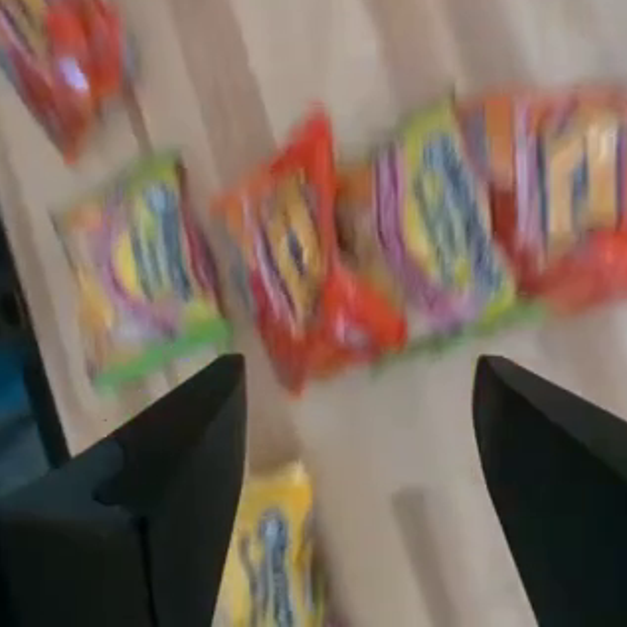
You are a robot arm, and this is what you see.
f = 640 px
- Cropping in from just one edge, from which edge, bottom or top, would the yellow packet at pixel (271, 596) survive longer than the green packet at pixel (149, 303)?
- Top
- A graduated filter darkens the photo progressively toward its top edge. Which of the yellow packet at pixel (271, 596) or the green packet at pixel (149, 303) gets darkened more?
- The green packet
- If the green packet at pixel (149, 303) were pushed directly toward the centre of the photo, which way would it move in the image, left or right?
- Right
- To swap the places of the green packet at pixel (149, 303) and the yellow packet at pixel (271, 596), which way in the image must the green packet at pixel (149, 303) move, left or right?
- Right
